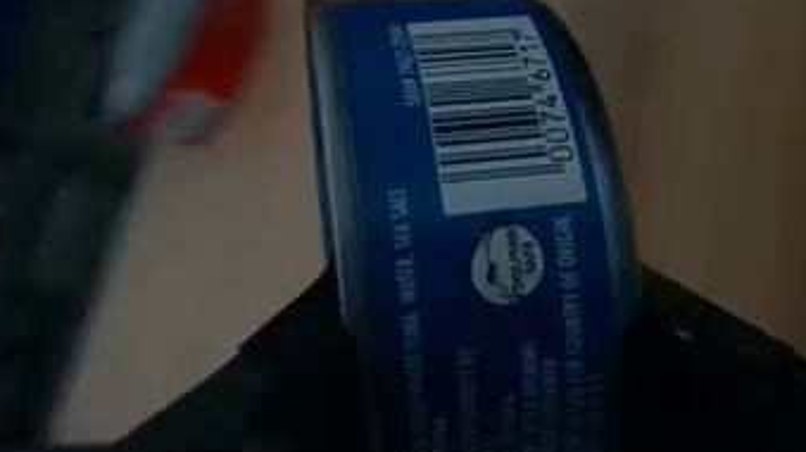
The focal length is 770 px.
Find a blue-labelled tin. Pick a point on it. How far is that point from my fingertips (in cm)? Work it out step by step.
Where the fingertips would meet: pixel (509, 296), depth ≈ 11.0 cm
Blue-labelled tin: pixel (467, 155), depth ≈ 8.5 cm
Forward = object depth − fingertip depth = 8.5 − 11.0 = -2.5 cm
Right of the fingertips ≈ -0.7 cm
Down from the fingertips ≈ -2.0 cm
Straight-line distance = √(forward² + right² + down²) = √((-2.5)² + (-0.7)² + (-2.0)²) = 3.3 cm
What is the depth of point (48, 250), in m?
2.472
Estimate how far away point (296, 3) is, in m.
0.318
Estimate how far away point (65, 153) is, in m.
2.532
